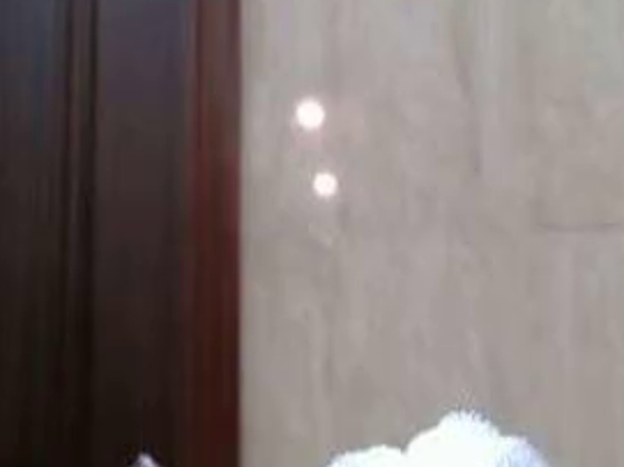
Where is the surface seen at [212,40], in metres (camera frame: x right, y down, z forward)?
(-0.101, -0.150, 0.794)

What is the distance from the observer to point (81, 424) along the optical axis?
0.87 meters

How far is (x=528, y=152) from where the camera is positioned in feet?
2.55

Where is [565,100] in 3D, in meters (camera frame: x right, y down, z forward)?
(0.270, -0.107, 0.781)

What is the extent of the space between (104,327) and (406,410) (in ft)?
1.18

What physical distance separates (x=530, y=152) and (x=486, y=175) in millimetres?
50

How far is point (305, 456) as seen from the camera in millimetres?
748

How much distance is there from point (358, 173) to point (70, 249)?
1.149 feet

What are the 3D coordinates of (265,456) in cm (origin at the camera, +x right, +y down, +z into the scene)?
(-4.5, 16.7, 75.0)

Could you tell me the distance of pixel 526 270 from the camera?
2.493 ft

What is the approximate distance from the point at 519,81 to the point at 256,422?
0.38 m

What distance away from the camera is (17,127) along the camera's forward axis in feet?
3.00

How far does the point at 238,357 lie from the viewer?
29.37 inches

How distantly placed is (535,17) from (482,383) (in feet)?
0.99

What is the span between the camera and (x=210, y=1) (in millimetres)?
801

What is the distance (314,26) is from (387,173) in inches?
5.66

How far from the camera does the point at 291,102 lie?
0.80 meters

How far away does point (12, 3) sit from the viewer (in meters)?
0.94
